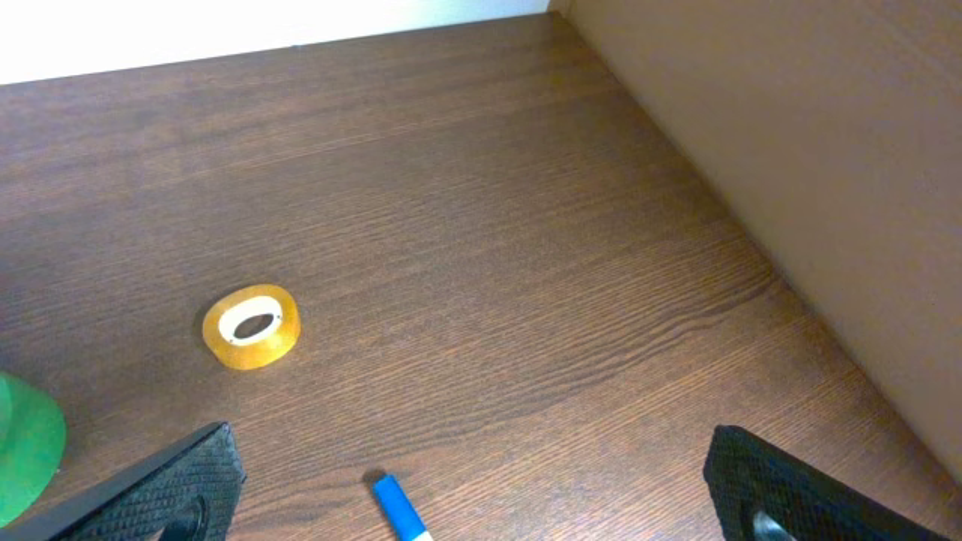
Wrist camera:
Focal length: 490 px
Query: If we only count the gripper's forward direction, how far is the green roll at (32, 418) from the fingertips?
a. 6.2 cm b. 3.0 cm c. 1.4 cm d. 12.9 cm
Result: d
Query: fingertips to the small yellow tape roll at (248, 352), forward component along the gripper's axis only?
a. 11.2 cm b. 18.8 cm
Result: b
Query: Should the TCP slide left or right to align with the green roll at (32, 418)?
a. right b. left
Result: b
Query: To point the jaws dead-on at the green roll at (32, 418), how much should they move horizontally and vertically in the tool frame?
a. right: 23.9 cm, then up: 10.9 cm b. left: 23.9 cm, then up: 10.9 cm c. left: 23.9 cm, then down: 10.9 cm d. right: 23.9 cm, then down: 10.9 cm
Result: c
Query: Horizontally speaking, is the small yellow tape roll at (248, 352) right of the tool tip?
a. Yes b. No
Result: b
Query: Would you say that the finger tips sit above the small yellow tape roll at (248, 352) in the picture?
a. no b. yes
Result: a
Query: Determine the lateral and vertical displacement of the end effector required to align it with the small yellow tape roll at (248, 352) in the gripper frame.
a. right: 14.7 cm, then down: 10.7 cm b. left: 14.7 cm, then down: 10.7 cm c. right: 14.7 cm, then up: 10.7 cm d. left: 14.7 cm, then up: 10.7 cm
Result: b
